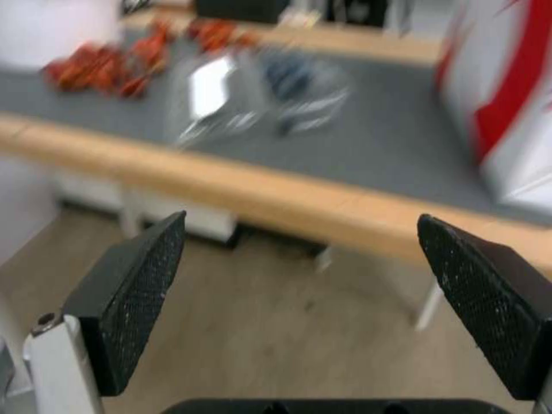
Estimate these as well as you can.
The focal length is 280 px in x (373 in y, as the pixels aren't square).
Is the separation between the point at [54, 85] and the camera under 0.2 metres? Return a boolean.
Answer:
False
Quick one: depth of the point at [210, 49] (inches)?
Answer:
20 inches
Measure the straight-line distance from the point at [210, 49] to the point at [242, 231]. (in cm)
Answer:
90 centimetres
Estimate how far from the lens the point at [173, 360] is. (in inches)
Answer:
37 inches
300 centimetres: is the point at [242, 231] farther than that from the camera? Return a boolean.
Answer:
False
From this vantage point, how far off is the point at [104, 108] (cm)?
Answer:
35 centimetres
